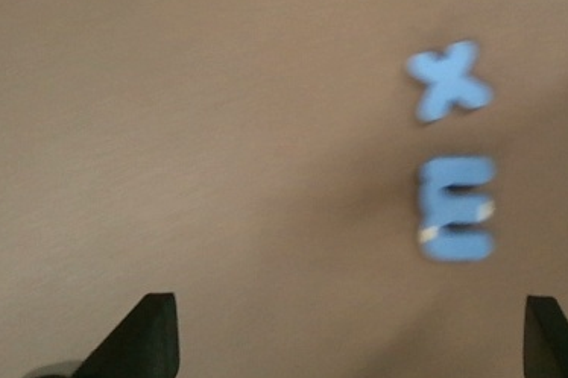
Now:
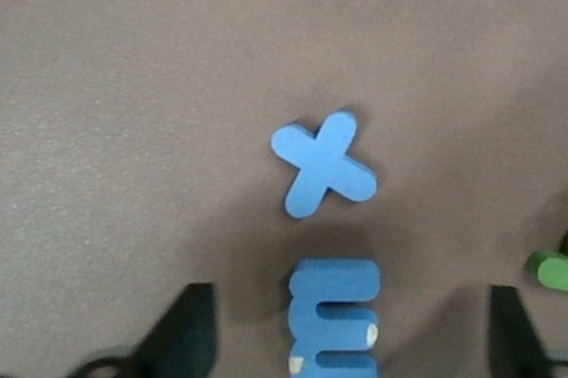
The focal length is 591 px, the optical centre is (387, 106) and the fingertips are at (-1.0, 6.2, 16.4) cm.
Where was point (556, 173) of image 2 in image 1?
out of view
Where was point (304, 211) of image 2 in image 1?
[431, 118]
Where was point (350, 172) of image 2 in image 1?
[469, 86]
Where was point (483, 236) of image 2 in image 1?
out of view
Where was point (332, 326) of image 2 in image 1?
[455, 205]
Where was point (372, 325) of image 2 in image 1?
[486, 203]
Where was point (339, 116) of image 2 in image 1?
[462, 44]
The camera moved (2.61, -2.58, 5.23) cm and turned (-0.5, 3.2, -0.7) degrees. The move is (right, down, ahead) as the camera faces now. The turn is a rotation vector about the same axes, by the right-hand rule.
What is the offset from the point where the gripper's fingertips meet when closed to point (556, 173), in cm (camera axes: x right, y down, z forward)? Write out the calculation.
Same point in image 1: out of view, so can't triangulate
Estimated depth ≈ 16.2 cm
Right of the camera = (x - centre x) × depth / focal length = (556 - 387) × 16.2 / 591 = 4.6 cm
Down from the camera = (y - centre y) × depth / focal length = (173 - 106) × 16.2 / 591 = 1.8 cm
From the fingertips = (right, down, depth) - fingertips = (4.6, 1.8, 16.2) - (-1.0, 6.2, 16.4) = (5.6, -4.4, -0.2) cm
Between the fingers? no
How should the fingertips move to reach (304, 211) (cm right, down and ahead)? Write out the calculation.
Same point in image 1: (431, 118)
Lens distortion: small
With the camera's turn undone = (431, 118) rotated by (0.5, -3.2, 0.7) degrees = (398, 113)
Disparity in y = 113 - 211 = -98 px
Pixels from centre = 113 - 106 = 7 px
Depth = (focal length × move down - pixels from centre × move ahead) / disparity = (591 × (-2.58) - 7 × 5.23) / (-98) = (-1524.78 - 36.61) / (-98) = -1561.39 / (-98) = 15.9 cm
Right of the camera = (x - centre x) × depth / focal length = (304 - 387) × 15.9 / 591 = -2.2 cm
Down from the camera = (y - centre y) × depth / focal length = (211 - 106) × 15.9 / 591 = 2.8 cm
From the fingertips = (right, down, depth) - fingertips = (-2.2, 2.8, 15.9) - (-1.0, 6.2, 16.4) = (-1.2, -3.4, -0.5) cm
Between the fingers? no
